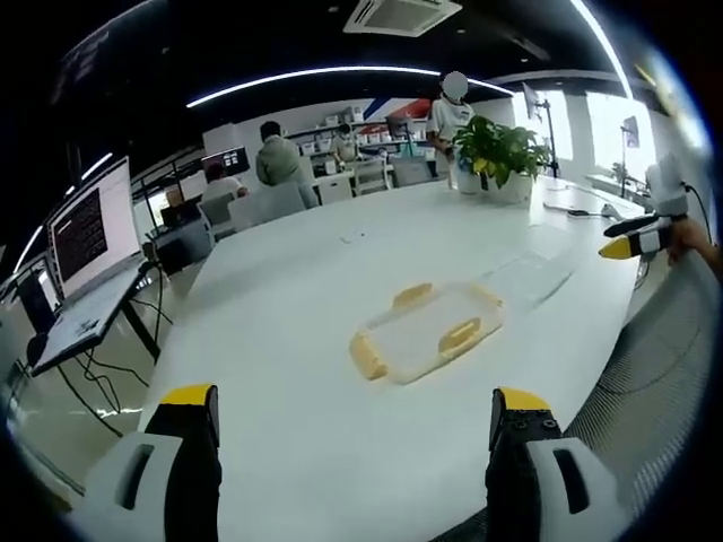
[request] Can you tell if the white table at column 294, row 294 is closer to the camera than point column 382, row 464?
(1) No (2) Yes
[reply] (1) No
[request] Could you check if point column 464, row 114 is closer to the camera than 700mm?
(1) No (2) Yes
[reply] (1) No
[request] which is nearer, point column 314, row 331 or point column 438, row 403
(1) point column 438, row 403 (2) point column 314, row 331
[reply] (1) point column 438, row 403
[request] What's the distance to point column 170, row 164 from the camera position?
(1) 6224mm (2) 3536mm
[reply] (2) 3536mm
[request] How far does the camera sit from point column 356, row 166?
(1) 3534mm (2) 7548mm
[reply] (1) 3534mm
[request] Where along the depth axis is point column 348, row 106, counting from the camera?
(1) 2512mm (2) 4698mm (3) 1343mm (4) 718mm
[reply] (2) 4698mm
